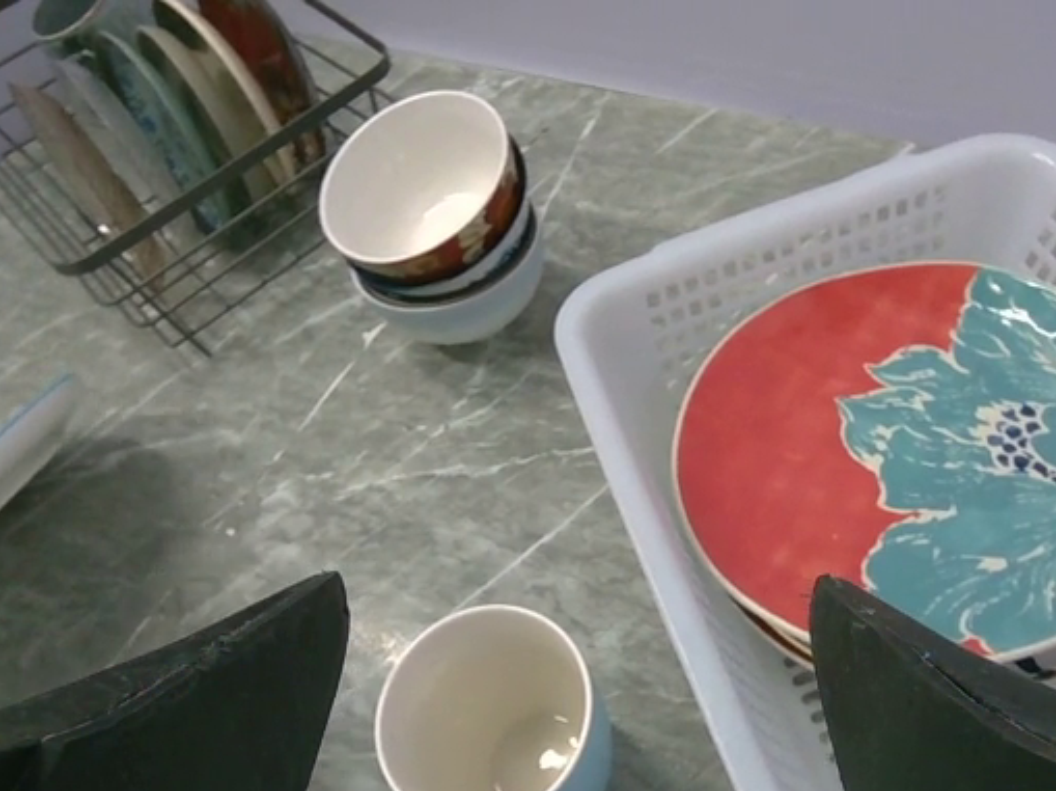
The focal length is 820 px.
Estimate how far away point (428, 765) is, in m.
0.32
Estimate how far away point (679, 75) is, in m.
0.62
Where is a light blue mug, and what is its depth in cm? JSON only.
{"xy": [492, 725], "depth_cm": 37.0}
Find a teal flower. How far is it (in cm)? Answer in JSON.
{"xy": [1032, 451], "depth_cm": 35.2}
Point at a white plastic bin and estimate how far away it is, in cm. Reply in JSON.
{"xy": [1013, 202], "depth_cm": 40.5}
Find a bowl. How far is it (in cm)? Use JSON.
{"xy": [418, 192], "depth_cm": 48.2}
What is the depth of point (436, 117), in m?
0.47
